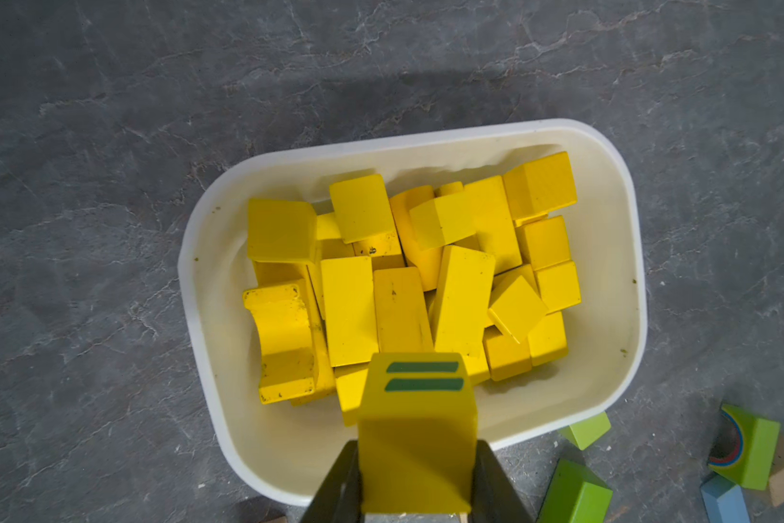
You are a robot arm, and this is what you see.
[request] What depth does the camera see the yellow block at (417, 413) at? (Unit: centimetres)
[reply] 7.7 cm.
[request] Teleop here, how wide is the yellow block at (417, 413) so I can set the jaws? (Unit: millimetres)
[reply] 29 mm.
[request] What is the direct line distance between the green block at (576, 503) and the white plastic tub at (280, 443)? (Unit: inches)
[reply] 8.5 in.
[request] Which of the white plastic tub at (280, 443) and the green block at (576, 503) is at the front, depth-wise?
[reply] The white plastic tub.
